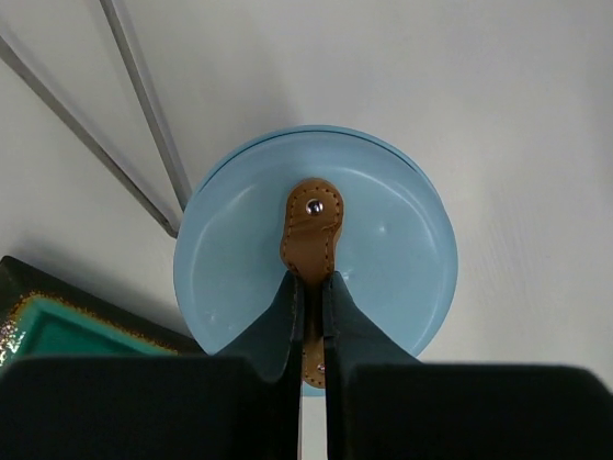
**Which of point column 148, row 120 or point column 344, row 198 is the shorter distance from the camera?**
point column 344, row 198

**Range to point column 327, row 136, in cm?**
about 14.6cm

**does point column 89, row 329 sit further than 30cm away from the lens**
yes

